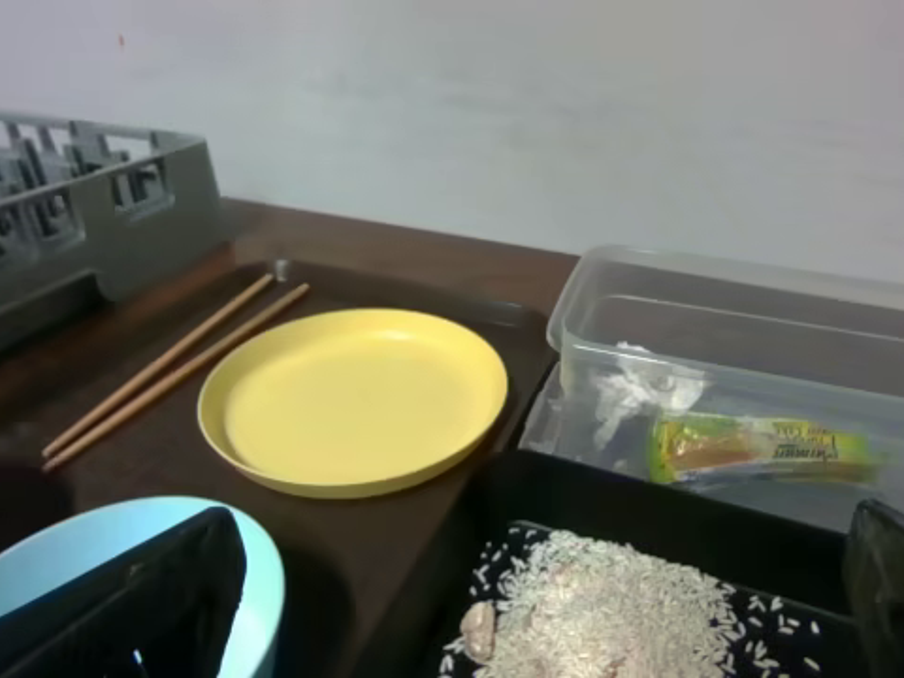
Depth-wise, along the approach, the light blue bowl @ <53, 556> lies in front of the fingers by 10.6 cm.
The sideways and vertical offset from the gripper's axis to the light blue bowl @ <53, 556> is 18.7 cm left and 10.5 cm down.
